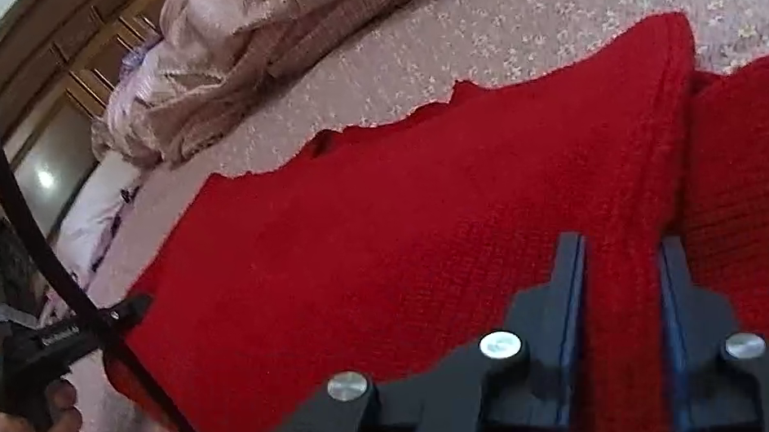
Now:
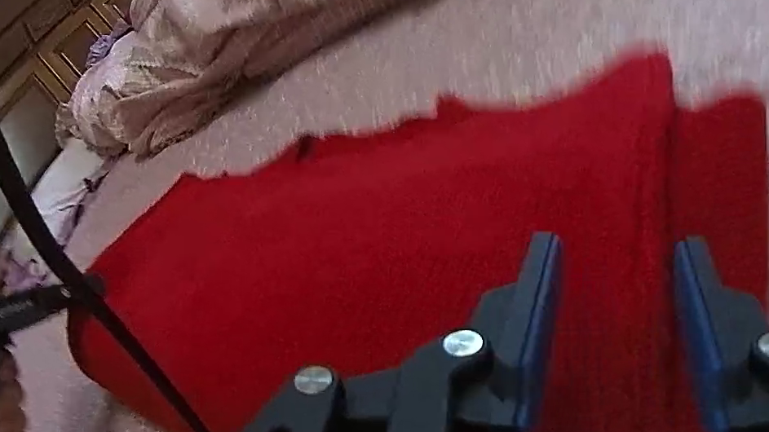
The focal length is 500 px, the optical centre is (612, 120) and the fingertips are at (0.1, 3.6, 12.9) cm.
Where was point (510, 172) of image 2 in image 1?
[529, 159]
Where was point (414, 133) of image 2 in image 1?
[430, 121]
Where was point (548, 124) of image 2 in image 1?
[564, 105]
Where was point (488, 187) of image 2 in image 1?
[508, 176]
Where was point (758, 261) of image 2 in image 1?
out of view
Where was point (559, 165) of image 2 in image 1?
[578, 149]
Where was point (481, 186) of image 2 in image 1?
[501, 174]
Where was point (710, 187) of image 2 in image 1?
[746, 172]
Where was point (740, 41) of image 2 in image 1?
out of view
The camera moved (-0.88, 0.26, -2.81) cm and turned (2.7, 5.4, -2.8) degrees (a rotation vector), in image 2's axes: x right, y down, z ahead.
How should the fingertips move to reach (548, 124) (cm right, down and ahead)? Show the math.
Match in image 1: (564, 105)
Lens distortion: small
With the camera's turn undone = (564, 105) rotated by (-2.7, -5.4, 2.8) degrees = (516, 125)
Parallax in x = 516 - 548 = -32 px
Pixels from centre = 516 - 612 = -96 px
Depth = (focal length * move right - pixels from centre * move ahead) / parallax = (500 * (-0.88) - (-96) * (-2.81)) / (-32) = (-440 - 269.76) / (-32) = -709.76 / (-32) = 22.2 cm
Right of the camera = (x - centre x) * depth / focal length = (548 - 612) * 22.2 / 500 = -2.8 cm
Down from the camera = (y - centre y) * depth / focal length = (124 - 120) * 22.2 / 500 = 0.2 cm
From the fingertips = (right, down, depth) - fingertips = (-2.8, 0.2, 22.2) - (0.1, 3.6, 12.9) = (-2.9, -3.4, 9.3) cm
Between the fingers? no
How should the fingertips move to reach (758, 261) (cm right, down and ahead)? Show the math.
Match in image 1: out of view, so can't triangulate
Depth ≈ 14.3 cm
Right of the camera ≈ 4.5 cm
Down from the camera ≈ 4.3 cm
From the fingertips = (right, down, depth) - fingertips = (4.5, 4.3, 14.3) - (0.1, 3.6, 12.9) = (4.4, 0.7, 1.4) cm
Between the fingers? maybe
